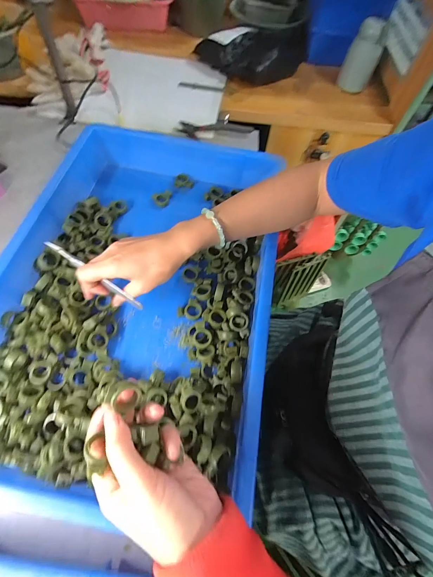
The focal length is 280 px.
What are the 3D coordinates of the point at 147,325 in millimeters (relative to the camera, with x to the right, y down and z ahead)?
(-103, 56, 419)

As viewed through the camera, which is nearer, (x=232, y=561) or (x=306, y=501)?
(x=232, y=561)

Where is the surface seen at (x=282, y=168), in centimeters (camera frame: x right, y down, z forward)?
(12.3, -22.6, 52.4)

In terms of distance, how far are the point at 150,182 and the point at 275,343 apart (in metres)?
0.408

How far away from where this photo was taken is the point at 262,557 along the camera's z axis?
0.705 ft

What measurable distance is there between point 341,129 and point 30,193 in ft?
2.540

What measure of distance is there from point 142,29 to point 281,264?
882 mm

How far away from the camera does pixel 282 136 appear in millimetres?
759

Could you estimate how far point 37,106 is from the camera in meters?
0.663

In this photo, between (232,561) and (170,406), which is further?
(170,406)

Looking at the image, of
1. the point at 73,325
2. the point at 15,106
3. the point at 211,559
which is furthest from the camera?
the point at 15,106

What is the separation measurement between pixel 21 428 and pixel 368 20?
41.61 inches

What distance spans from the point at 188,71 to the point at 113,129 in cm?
42.0

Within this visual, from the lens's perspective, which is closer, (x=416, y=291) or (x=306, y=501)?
(x=416, y=291)

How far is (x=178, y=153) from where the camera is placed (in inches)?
20.35

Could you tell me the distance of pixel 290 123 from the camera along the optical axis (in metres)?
0.728

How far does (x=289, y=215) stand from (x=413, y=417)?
0.265 metres

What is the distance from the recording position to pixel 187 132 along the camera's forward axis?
2.196 feet

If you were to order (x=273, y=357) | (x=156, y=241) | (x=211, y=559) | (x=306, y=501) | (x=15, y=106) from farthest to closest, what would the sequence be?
(x=15, y=106) > (x=273, y=357) > (x=306, y=501) > (x=156, y=241) > (x=211, y=559)

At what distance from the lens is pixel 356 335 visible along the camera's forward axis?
346 millimetres

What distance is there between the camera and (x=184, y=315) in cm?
42.3

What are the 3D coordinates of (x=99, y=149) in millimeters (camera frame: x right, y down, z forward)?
(-221, -264, 531)

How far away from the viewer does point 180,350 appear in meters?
0.405
